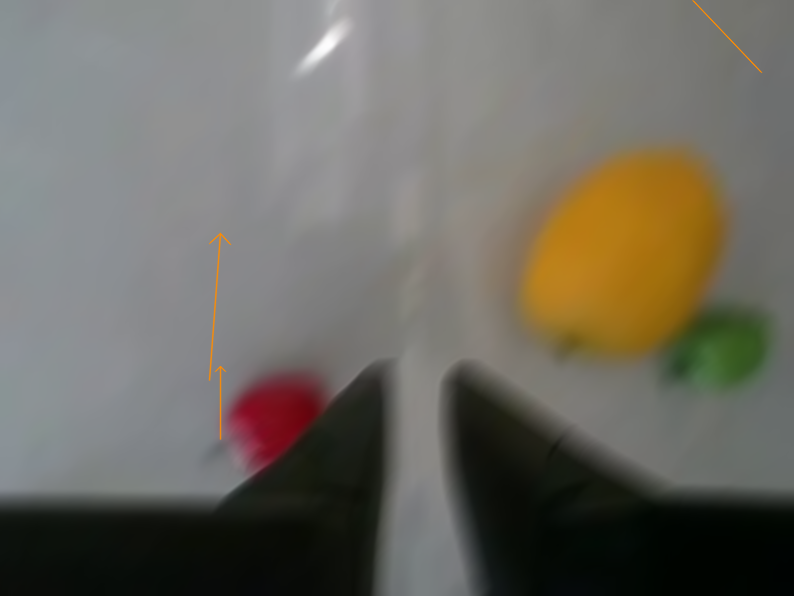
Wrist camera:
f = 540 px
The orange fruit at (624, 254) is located 92 millimetres from the end effector's fingertips.
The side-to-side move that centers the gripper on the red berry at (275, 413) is 45 millimetres to the left.
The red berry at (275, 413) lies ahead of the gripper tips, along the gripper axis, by 68 millimetres.
